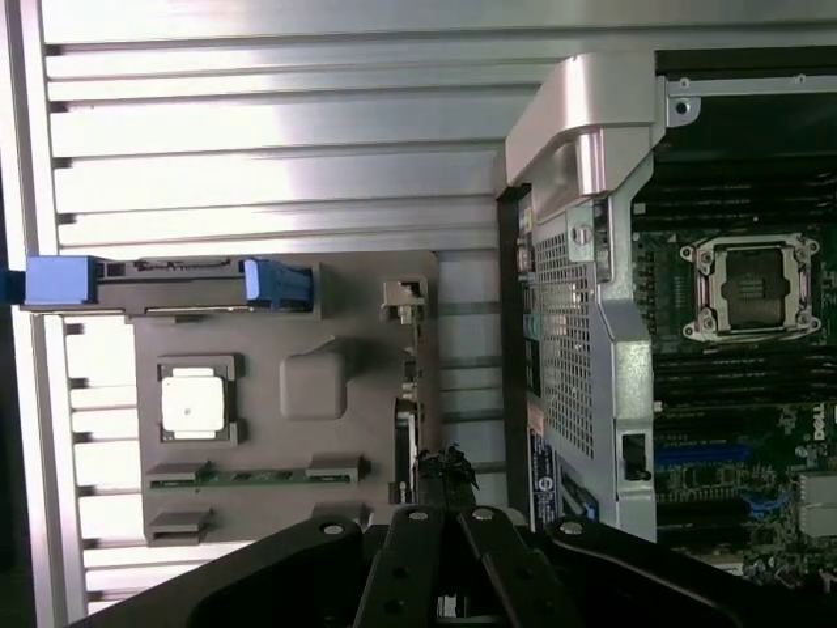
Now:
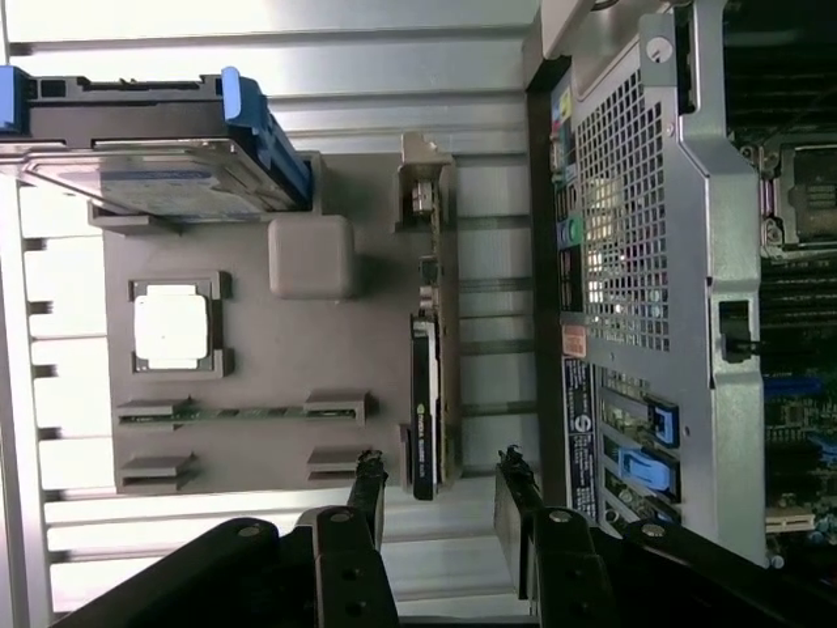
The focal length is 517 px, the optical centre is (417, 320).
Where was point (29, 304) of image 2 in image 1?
[70, 380]
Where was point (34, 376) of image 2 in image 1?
[74, 441]
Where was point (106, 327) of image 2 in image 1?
[137, 401]
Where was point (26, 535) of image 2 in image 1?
[67, 577]
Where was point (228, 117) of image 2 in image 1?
[249, 296]
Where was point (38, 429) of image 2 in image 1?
[77, 487]
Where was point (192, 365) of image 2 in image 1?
[211, 436]
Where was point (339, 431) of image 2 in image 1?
[336, 490]
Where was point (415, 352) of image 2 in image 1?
[398, 439]
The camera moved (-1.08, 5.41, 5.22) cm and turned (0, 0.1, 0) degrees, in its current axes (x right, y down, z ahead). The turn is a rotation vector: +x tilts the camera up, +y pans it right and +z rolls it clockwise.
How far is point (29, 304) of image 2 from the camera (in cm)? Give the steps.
Same point in image 1: (70, 380)
Lens distortion: small
With the camera's turn undone = (70, 380) rotated by (0, -0.1, 0) degrees = (69, 380)
Shift in y = 380 - 304 = 76 px
Pixels from centre = 380 - 320 = 60 px
Depth = (focal length * move down - pixels from centre * move ahead) / shift = (517 * 5.41 - 60 * 5.22) / 76 = (2796.97 - 313.2) / 76 = 2483.77 / 76 = 32.7 cm
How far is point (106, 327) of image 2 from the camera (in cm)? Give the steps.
Same point in image 1: (137, 401)
Lens distortion: small
With the camera's turn undone = (137, 401) rotated by (0, -0.1, 0) degrees = (136, 401)
Shift in y = 401 - 327 = 74 px
Pixels from centre = 401 - 320 = 81 px
Depth = (focal length * move down - pixels from centre * move ahead) / shift = (517 * 5.41 - 81 * 5.22) / 74 = (2796.97 - 422.82) / 74 = 2374.15 / 74 = 32.1 cm
